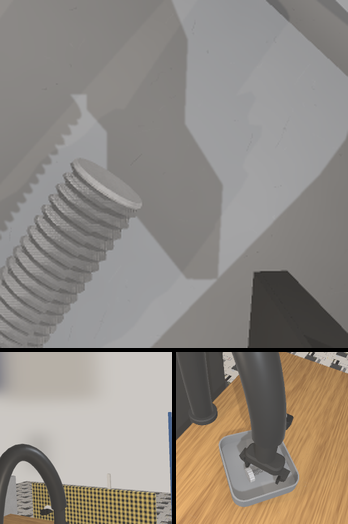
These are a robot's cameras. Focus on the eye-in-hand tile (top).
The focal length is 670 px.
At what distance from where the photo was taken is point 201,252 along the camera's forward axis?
0.157 meters

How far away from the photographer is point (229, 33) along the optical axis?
14.3 centimetres

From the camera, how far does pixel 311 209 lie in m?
0.159

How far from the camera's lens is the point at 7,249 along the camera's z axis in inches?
5.80

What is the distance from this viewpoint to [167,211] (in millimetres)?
152

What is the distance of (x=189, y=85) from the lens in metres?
0.145

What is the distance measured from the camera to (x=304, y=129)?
153mm

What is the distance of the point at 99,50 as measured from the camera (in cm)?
13.8

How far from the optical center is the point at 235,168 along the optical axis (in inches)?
5.99
